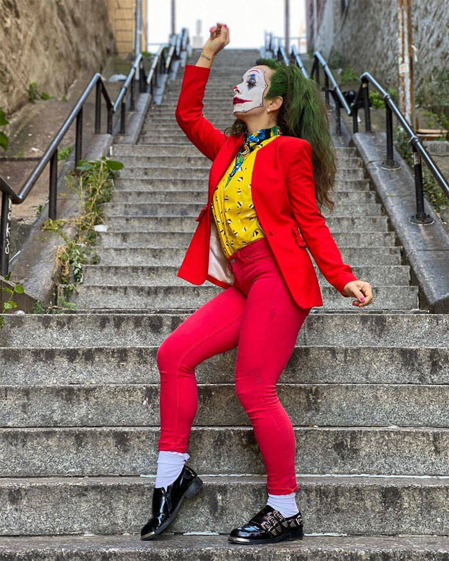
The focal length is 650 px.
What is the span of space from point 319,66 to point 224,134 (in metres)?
7.72

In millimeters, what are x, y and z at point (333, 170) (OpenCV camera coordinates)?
(420, -422, 2488)

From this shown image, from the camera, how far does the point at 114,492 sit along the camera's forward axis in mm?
2367

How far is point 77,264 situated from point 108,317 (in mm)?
1027

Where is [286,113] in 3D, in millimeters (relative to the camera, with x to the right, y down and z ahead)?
(235, -632, 2455)

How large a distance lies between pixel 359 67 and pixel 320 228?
1188 cm

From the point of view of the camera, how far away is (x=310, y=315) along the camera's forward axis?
11.0ft

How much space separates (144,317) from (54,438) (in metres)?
0.96

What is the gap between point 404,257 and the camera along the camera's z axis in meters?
4.45

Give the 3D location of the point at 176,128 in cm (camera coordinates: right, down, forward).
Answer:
(-64, -200, 850)

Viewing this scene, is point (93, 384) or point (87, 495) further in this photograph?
point (93, 384)

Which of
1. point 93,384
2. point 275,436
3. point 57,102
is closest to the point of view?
point 275,436

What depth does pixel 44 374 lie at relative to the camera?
3.09 metres

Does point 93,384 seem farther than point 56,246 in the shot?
No

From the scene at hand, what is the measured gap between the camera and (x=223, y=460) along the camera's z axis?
258 cm

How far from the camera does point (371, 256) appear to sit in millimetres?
4508

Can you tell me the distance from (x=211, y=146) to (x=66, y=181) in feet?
10.4

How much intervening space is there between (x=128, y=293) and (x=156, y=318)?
78 centimetres

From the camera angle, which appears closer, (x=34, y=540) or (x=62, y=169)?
(x=34, y=540)

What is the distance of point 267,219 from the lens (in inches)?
90.4

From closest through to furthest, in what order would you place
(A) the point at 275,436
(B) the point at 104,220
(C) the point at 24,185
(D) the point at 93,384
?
1. (A) the point at 275,436
2. (D) the point at 93,384
3. (C) the point at 24,185
4. (B) the point at 104,220

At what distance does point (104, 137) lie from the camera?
6613mm

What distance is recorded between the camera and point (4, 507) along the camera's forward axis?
92.3 inches
